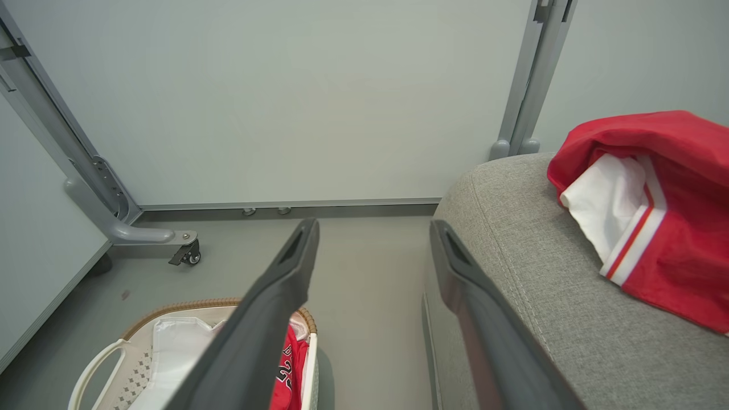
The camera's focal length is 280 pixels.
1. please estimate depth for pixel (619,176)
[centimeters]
~21.4 cm
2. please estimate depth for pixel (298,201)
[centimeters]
~74.1 cm
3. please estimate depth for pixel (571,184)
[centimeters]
~25.6 cm
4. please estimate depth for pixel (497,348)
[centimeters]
~6.1 cm
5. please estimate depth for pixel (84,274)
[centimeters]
~58.8 cm
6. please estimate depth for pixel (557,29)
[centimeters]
~48.5 cm
